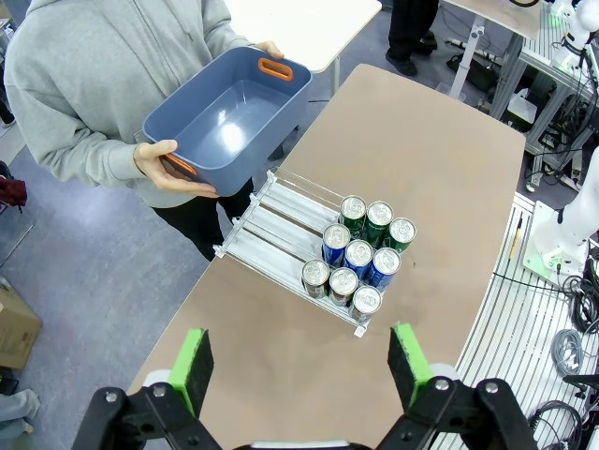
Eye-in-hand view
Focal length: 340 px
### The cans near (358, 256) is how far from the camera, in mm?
Close to 602 mm.

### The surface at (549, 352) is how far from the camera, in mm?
Close to 730 mm.

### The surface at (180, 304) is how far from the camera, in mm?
Close to 1637 mm.

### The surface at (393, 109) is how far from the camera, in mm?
Close to 923 mm.

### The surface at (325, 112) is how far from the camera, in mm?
Close to 929 mm.

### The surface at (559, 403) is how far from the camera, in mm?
Close to 649 mm.

